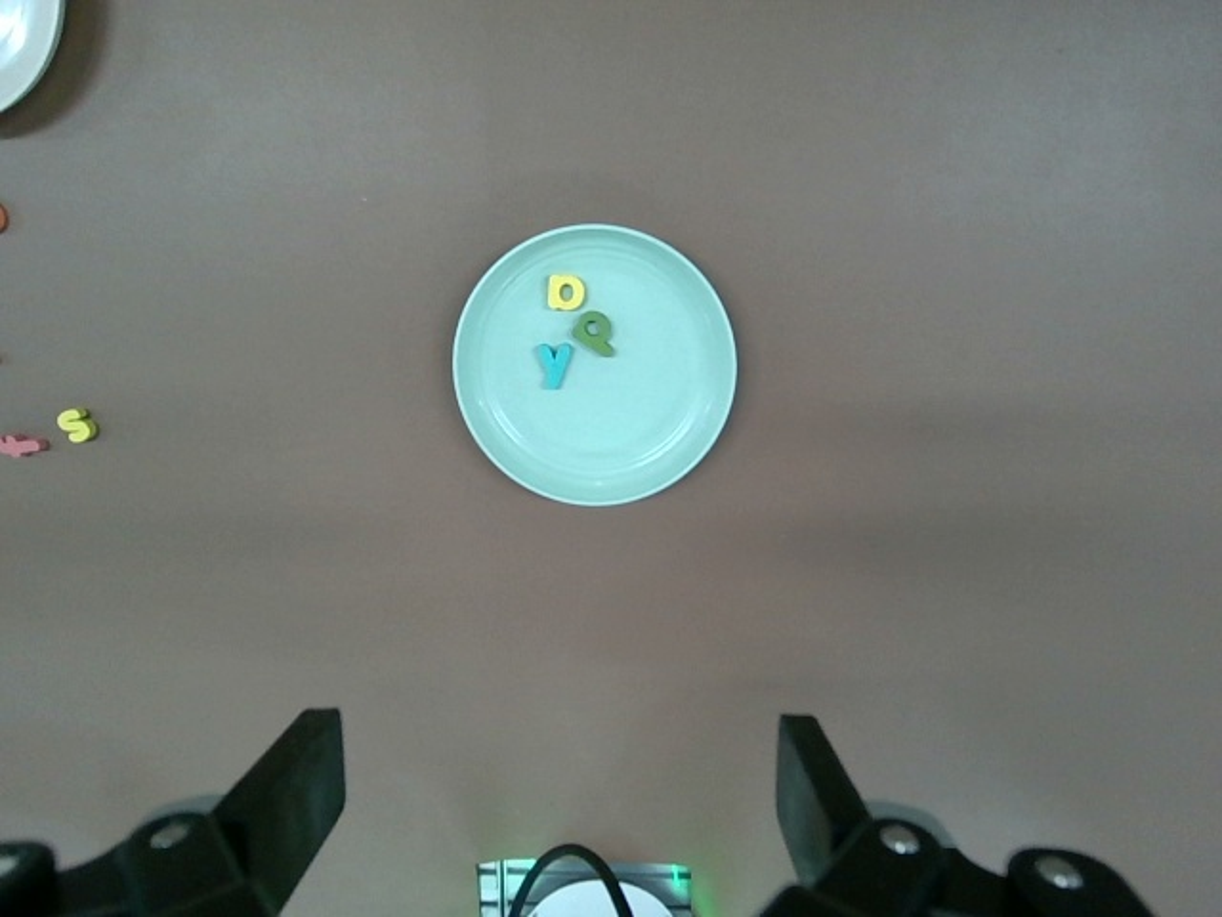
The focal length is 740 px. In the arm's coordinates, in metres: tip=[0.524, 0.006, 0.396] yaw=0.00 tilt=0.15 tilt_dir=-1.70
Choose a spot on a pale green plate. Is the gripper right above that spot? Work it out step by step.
Pale green plate: pixel (596, 478)
Where the gripper would land: (605, 399)
Error right in the image ≈ -0.008 m
Error up in the image ≈ -0.059 m
Image right, in the arm's axes = (cos(yaw), sin(yaw)) = (cos(0.00), sin(0.00)) = (1.000, 0.000)
Image up, in the arm's axes = (-sin(yaw), cos(yaw)) = (0.000, 1.000)
Move = error right × image right + error up × image up = -0.008 × (1.000, 0.000) + (-0.059) × (0.000, 1.000) = (-0.008, -0.059) m
Target = tip + move = (0.524, 0.006) + (-0.008, -0.059) = (0.516, -0.053) m
Distance to move = √((-0.008)² + (-0.059)²) = 0.060 m
Lined up (within 0.02 m)? 0.060 ≥ 0.02, so no
